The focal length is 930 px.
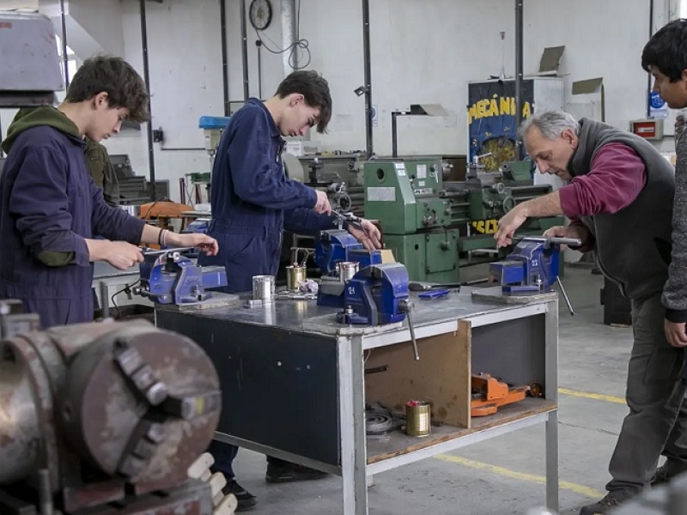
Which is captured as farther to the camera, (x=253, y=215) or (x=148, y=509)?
(x=253, y=215)

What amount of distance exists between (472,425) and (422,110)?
16.1ft

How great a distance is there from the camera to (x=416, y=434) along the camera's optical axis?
2.23 m

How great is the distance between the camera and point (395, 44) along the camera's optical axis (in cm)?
842

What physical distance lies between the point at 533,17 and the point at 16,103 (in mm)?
7256

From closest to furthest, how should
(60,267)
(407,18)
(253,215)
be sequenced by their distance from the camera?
(60,267) → (253,215) → (407,18)

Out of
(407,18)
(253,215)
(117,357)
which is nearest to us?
(117,357)

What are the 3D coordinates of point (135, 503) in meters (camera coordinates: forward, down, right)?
(0.79, 0.21, -0.18)

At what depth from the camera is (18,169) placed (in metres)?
2.11

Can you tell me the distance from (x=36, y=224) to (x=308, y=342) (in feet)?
2.17

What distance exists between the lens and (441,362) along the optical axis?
2.30 m

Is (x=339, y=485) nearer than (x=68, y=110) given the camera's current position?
No

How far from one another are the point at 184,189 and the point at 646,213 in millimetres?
7500

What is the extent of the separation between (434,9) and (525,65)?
1010mm

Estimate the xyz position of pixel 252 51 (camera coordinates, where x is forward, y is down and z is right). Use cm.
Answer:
(956, -213, -94)

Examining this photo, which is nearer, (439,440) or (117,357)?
(117,357)

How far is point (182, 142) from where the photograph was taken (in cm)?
1051

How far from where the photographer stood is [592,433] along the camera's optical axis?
135 inches

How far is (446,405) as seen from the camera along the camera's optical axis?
229 centimetres

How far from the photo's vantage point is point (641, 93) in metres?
6.99

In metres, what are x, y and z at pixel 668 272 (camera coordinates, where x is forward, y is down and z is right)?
(2.21, 0.04, 0.77)

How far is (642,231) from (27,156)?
150cm

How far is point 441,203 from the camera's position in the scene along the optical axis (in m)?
5.42
